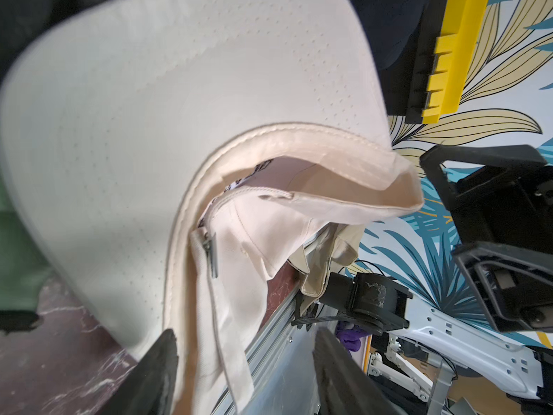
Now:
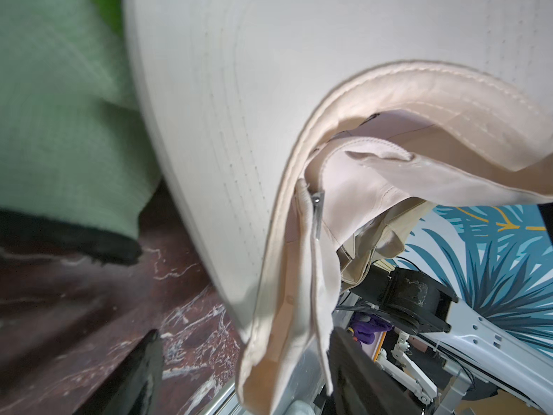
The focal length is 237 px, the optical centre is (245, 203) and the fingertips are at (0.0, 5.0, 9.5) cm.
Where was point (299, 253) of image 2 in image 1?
[196, 294]
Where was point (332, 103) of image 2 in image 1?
[212, 165]
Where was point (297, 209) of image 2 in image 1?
[191, 255]
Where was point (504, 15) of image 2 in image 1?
[325, 88]
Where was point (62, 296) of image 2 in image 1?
out of view
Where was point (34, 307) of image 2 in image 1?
out of view
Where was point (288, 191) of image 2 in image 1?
[180, 242]
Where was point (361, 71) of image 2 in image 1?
[232, 137]
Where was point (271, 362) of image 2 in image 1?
[187, 397]
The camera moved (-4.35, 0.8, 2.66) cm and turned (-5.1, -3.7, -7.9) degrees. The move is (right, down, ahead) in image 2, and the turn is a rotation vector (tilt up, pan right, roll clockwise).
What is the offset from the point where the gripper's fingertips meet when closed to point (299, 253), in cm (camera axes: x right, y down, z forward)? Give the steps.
Same point in image 1: (196, 294)
Lens distortion: small
Without the rotation = (196, 294) rotated by (5.1, 3.7, 7.9) degrees = (203, 263)
Disparity in x = 203 - 299 = -96 px
Pixels from centre = 203 - 245 = -42 px
Depth = (focal length * move right - pixels from centre * move ahead) / disparity = (237 * (-4.35) - (-42) * 2.66) / (-96) = (-1030.95 - (-111.72)) / (-96) = -919.23 / (-96) = 9.6 cm
Right of the camera = (x - centre x) * depth / focal length = (299 - 245) * 9.6 / 237 = 2.2 cm
Down from the camera = (y - centre y) * depth / focal length = (253 - 203) * 9.6 / 237 = 2.0 cm
Offset = (right, down, depth) - fingertips = (2.2, 2.0, 9.6) - (0.0, 5.0, 9.5) = (2.2, -3.0, 0.1) cm
Would the fingertips close on that exact spot? no
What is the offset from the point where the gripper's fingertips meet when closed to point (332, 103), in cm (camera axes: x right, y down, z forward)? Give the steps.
Same point in image 1: (212, 165)
Lens distortion: small
Without the rotation = (212, 165) rotated by (5.1, 3.7, 7.9) degrees = (234, 140)
Disparity in x = 234 - 332 = -98 px
Pixels from centre = 234 - 245 = -11 px
Depth = (focal length * move right - pixels from centre * move ahead) / disparity = (237 * (-4.35) - (-11) * 2.66) / (-98) = (-1030.95 - (-29.26)) / (-98) = -1001.69 / (-98) = 10.2 cm
Right of the camera ~ 3.7 cm
Down from the camera ~ -4.0 cm
Offset = (right, down, depth) - fingertips = (3.7, -4.0, 10.2) - (0.0, 5.0, 9.5) = (3.7, -9.0, 0.7) cm
Would the fingertips close on that exact spot? no
